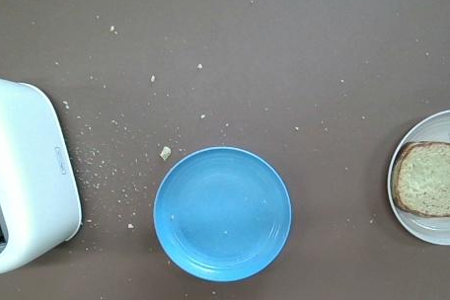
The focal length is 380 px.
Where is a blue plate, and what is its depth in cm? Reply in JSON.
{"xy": [222, 214], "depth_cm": 56.7}
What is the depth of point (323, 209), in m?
0.574
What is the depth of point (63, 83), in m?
0.536
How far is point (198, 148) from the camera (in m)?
0.556
